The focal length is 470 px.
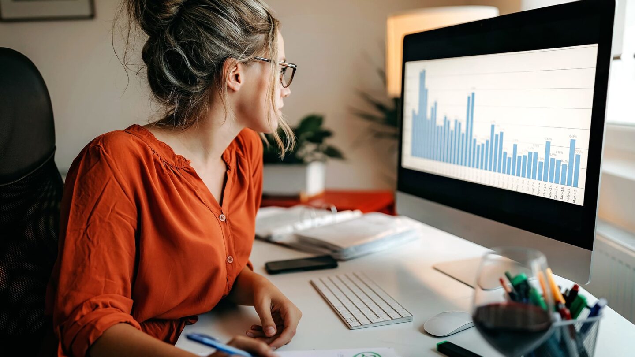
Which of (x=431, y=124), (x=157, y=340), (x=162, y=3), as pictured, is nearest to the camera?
(x=157, y=340)

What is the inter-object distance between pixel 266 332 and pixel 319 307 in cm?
14

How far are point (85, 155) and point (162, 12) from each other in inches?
11.9

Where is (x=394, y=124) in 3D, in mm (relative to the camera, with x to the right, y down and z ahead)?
(388, -276, 2393)

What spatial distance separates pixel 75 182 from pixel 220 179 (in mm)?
312

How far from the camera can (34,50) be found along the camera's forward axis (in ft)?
8.16

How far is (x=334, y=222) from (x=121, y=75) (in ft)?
5.13

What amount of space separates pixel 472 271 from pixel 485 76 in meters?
0.42

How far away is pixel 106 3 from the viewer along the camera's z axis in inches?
96.3

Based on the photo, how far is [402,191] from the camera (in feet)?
4.11

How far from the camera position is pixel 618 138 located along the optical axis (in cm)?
131

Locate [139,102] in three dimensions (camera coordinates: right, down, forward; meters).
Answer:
(-0.87, -0.37, 2.31)

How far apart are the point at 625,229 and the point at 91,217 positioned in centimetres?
123

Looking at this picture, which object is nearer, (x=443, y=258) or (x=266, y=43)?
(x=266, y=43)

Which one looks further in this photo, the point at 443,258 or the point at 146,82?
the point at 443,258

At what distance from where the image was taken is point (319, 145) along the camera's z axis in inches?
83.4

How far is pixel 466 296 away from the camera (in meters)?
0.93

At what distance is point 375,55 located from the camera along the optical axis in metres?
2.51

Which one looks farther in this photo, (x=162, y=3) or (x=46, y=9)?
(x=46, y=9)

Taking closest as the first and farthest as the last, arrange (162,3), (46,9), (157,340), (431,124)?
(157,340)
(162,3)
(431,124)
(46,9)

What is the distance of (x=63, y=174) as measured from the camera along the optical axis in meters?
2.44

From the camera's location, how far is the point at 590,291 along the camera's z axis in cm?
128

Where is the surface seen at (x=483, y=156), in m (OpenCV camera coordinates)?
(0.34, -0.05, 0.98)
